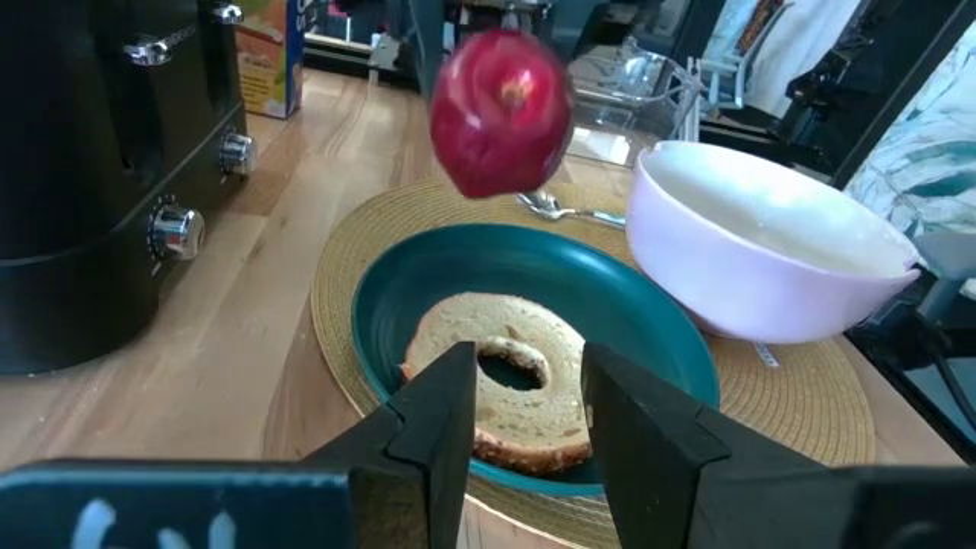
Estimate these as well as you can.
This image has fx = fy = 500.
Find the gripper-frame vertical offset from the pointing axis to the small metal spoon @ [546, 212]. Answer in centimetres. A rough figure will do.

4 down

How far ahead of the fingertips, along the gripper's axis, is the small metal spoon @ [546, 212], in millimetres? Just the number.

335

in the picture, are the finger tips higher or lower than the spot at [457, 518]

higher

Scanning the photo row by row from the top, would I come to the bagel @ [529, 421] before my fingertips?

nope

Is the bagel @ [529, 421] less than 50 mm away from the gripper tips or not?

nope

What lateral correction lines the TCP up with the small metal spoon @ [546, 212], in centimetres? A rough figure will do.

4 to the right

